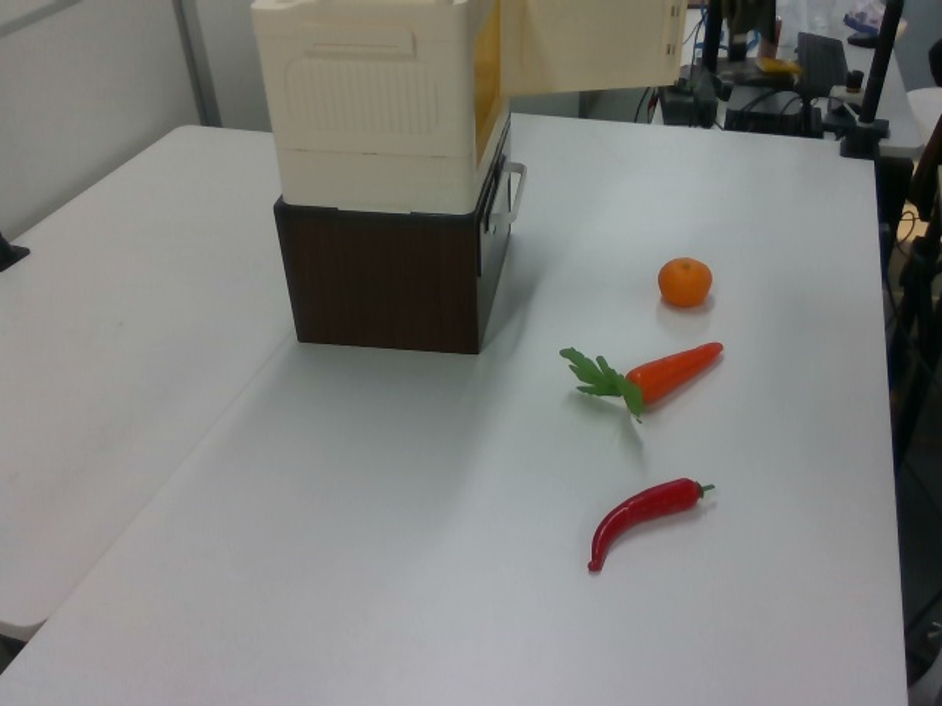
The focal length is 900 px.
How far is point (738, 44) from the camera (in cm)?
110.5
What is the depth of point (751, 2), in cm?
102.9
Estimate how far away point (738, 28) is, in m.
1.074
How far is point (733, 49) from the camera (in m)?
1.110
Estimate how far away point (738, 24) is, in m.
1.065
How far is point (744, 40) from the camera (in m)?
1.101
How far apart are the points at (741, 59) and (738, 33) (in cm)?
3.8
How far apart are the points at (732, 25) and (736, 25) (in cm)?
1.3
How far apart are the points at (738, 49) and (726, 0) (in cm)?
5.9
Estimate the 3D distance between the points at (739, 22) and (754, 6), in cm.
3.0
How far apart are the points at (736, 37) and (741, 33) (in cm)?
0.7
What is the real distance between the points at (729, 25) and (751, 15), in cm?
5.4
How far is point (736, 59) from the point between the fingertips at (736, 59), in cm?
0.7
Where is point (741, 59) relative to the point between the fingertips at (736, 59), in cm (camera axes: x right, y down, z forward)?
0.3, 0.2, -0.7
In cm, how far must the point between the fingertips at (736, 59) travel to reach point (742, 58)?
1.4
